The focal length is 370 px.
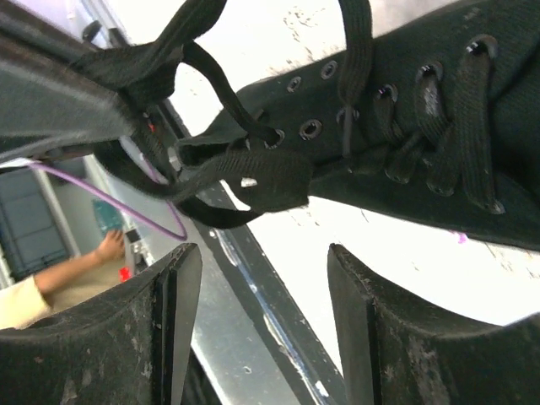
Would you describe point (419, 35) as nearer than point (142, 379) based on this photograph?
No

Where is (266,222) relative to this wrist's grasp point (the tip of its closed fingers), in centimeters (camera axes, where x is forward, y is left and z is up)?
(18.0, 0.0, 0.2)

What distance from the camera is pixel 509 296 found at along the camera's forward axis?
16.5 cm

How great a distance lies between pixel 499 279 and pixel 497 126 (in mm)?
99

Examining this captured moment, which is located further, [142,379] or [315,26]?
[315,26]

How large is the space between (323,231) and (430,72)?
16.5 cm

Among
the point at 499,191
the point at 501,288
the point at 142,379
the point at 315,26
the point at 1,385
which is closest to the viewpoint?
the point at 1,385

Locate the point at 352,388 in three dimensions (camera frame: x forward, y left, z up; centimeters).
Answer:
(10.0, -2.3, -5.1)

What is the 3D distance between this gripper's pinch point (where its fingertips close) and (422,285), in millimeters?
110

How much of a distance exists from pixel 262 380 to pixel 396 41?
0.49 metres

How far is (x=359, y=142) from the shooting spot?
0.13 metres

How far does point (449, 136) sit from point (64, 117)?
10.8cm

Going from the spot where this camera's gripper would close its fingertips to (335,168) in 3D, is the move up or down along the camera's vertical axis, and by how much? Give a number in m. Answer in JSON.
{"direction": "up", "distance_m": 0.033}

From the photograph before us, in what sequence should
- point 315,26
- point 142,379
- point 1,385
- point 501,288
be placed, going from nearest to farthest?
point 1,385, point 142,379, point 501,288, point 315,26

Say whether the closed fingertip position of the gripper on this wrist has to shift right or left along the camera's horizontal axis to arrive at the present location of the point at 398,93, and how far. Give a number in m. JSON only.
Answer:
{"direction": "right", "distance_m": 0.046}

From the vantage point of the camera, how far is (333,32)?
19.1 cm

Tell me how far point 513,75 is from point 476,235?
62mm

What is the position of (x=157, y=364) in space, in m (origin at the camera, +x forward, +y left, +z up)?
(0.095, 0.029, -0.042)

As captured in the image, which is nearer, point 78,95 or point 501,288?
point 78,95

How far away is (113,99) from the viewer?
0.294 feet

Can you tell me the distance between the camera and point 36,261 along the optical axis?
2.04 meters

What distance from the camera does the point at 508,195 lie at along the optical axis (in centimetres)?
10.5

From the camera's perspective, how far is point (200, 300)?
0.62 meters

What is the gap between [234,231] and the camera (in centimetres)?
39.9

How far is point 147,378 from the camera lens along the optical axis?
0.09 meters

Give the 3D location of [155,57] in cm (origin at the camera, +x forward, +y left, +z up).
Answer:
(9.2, 2.9, 3.6)

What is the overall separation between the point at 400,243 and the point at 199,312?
0.53 m
